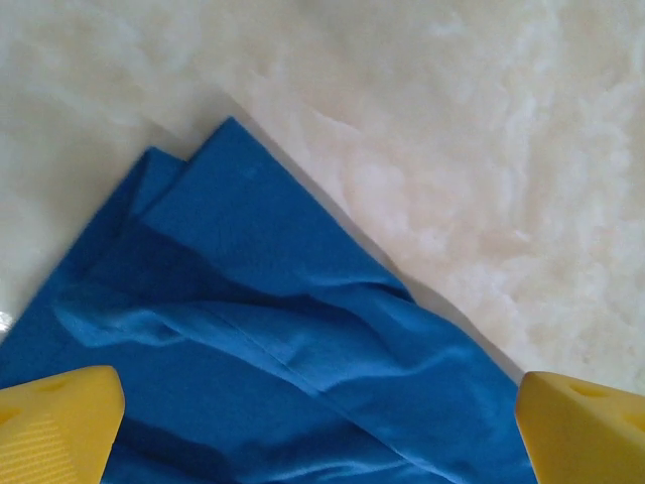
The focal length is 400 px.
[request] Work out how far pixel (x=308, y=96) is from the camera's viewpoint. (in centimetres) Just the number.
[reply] 14.9
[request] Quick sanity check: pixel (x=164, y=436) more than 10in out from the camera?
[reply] No.
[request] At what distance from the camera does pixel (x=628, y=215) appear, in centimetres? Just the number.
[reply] 25.7
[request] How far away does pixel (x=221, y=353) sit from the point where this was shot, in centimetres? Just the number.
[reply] 15.8
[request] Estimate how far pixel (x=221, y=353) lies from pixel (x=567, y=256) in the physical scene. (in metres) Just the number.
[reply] 0.214
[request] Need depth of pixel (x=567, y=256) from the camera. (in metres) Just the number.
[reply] 0.242
